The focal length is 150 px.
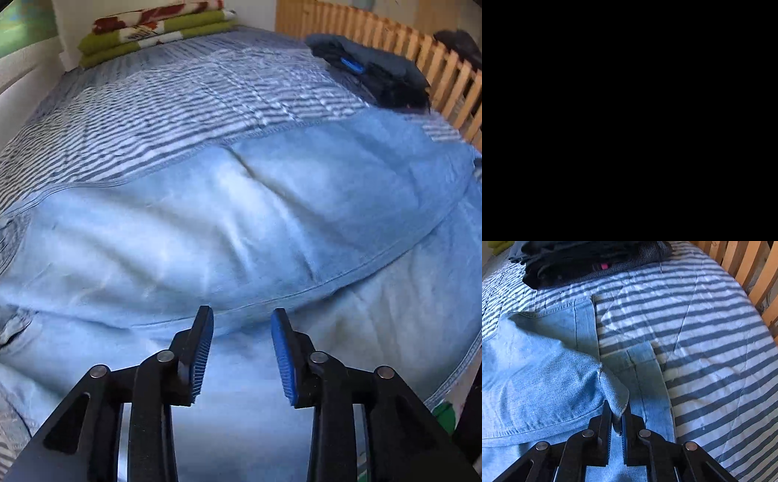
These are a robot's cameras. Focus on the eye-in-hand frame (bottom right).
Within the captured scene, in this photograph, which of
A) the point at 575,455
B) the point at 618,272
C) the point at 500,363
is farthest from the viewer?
the point at 618,272

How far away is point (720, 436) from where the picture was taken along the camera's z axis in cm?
13.0

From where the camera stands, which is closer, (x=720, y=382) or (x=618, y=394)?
(x=618, y=394)

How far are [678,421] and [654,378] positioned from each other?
0.176ft

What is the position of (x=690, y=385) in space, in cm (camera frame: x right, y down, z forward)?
(6.9, 2.6, 15.6)

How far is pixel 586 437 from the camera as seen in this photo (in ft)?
0.233

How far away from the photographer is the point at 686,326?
0.609 ft

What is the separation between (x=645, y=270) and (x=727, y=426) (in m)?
0.272

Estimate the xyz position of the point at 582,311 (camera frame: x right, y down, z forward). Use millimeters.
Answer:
(-70, -76, 205)

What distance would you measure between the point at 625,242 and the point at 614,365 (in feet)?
0.629

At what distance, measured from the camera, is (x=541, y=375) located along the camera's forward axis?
0.131 meters

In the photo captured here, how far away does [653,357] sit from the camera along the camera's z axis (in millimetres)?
166

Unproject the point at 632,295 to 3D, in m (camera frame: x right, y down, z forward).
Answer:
(0.005, -0.100, 0.213)

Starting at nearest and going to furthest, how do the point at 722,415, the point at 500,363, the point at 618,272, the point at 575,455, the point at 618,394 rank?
the point at 575,455 < the point at 618,394 < the point at 722,415 < the point at 500,363 < the point at 618,272

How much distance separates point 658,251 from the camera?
0.207m

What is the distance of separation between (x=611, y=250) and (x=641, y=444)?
0.821ft

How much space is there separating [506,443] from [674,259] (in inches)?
16.52

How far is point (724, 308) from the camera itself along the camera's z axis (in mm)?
197

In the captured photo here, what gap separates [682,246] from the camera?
270 millimetres

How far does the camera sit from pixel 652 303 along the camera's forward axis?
20.4cm

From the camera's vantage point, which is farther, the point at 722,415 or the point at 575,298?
the point at 575,298

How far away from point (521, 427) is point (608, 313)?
183 mm

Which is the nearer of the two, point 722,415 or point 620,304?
point 722,415
